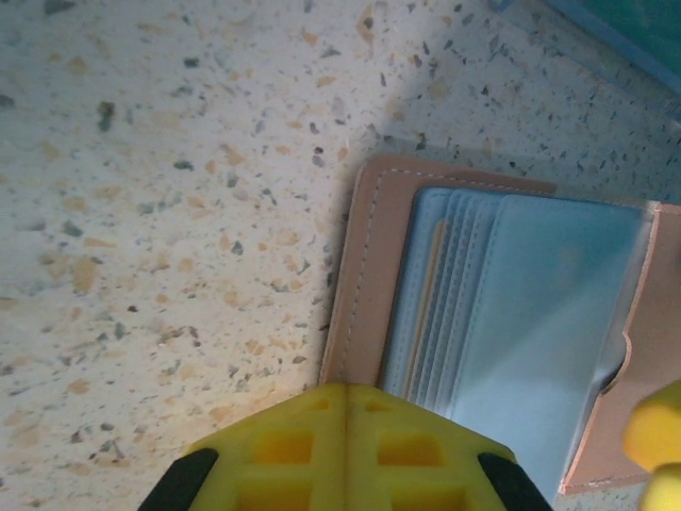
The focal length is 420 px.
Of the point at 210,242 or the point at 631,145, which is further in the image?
the point at 631,145

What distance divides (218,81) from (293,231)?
29 millimetres

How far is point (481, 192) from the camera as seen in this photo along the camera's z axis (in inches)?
3.50

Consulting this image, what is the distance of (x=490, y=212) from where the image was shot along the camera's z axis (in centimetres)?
8.7

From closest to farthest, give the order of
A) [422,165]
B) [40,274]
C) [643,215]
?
[40,274]
[422,165]
[643,215]

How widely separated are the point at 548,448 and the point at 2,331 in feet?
0.430

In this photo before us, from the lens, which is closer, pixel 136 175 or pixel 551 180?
pixel 136 175

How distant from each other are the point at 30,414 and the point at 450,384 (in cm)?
8.1

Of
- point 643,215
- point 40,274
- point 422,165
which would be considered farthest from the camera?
point 643,215

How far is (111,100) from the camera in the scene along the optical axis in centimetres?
6.0

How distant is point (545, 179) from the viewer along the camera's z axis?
4.35 inches

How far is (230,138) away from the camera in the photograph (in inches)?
2.75

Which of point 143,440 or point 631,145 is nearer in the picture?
point 143,440

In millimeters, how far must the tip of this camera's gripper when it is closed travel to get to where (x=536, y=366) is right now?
50

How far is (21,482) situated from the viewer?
6.9 cm

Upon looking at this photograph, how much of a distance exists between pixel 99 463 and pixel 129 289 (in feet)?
0.111

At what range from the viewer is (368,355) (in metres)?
0.091

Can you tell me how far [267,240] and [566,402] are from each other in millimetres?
96

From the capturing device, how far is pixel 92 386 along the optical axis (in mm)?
70

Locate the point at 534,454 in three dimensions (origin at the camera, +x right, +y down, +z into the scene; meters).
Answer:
(0.054, 0.056, 0.115)

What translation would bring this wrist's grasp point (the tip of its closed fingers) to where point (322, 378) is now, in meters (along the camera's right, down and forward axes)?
(-0.005, -0.007, -0.003)

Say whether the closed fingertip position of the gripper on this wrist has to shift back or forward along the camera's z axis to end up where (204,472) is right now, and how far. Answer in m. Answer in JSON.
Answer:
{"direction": "back", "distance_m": 0.034}

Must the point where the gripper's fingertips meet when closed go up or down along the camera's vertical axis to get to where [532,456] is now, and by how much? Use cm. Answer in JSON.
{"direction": "down", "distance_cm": 2.2}

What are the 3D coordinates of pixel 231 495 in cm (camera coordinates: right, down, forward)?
(-1.5, 3.3, 5.6)

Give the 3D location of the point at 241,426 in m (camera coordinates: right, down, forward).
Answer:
(-0.017, 0.030, 0.071)

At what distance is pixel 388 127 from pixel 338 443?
60 mm

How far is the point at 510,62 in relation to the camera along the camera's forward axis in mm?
94
